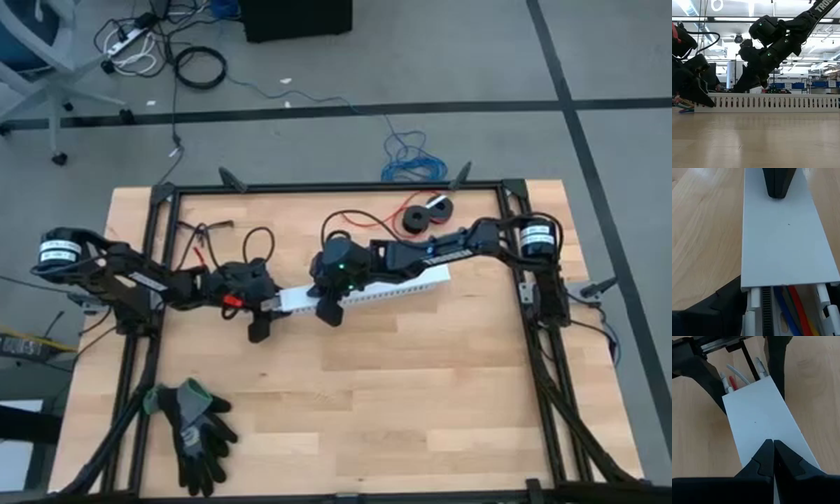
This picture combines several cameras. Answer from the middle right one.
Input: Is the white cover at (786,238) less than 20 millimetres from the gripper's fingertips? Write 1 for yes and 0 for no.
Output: 0
